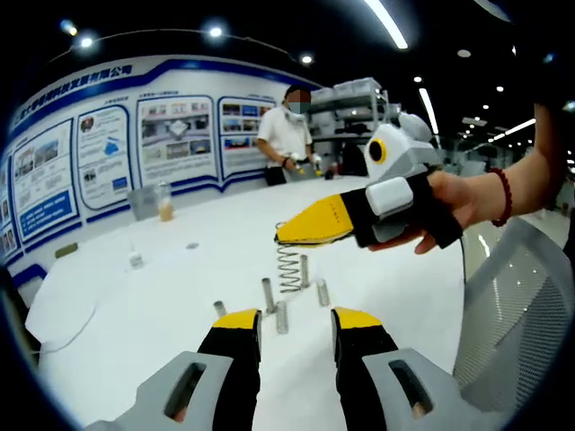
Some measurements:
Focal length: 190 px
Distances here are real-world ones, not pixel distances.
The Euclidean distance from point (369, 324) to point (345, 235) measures 6.3 cm.
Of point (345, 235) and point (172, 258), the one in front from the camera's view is point (345, 235).
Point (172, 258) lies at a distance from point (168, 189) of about 46.7 cm.
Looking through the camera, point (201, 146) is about 196.7 cm away.
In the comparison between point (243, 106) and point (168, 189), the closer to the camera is point (168, 189).
